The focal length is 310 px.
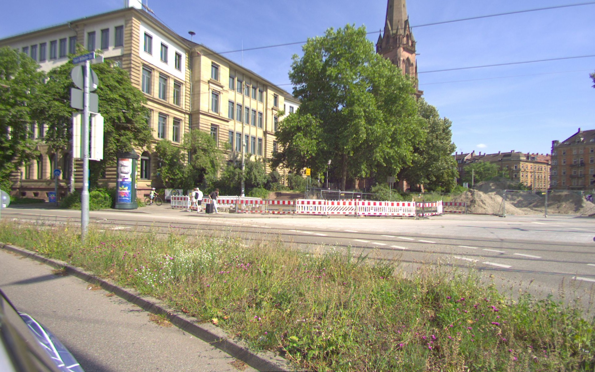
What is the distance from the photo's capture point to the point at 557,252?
8294mm

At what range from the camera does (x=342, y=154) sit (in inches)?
1515

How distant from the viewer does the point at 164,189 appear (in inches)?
1416

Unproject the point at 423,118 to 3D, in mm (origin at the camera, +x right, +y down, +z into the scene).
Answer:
(17492, -8602, 41506)

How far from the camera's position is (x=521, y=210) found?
105ft

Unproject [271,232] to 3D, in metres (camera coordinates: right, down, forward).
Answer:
(-0.81, 1.75, 11.84)

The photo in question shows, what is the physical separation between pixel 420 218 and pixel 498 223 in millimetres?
4447

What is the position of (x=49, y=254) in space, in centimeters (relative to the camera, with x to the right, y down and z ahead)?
(-507, 141, 644)

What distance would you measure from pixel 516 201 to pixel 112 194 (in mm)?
40422

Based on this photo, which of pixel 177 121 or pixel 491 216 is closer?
pixel 491 216

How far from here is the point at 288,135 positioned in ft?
117

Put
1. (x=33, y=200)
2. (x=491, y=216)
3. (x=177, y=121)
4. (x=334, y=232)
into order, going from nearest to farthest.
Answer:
(x=334, y=232) < (x=491, y=216) < (x=33, y=200) < (x=177, y=121)

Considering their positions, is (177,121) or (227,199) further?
(177,121)

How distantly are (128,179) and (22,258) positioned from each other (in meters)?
19.5

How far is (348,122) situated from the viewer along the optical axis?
1268 inches

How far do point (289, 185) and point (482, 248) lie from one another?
4710 centimetres

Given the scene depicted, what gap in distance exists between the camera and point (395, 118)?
3521 cm

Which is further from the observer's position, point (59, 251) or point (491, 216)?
point (491, 216)

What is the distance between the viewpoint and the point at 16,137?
30.4 metres

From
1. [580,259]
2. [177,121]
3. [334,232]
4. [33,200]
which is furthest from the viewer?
[177,121]

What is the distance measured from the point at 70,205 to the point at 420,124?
1431 inches

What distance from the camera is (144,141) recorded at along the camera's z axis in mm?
26832

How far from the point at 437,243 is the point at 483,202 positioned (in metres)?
24.1
